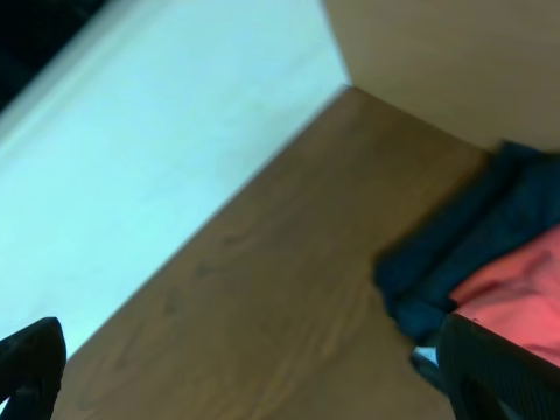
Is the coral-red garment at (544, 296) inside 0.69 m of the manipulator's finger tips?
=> Yes.
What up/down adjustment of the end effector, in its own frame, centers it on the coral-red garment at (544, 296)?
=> 0.144 m down.
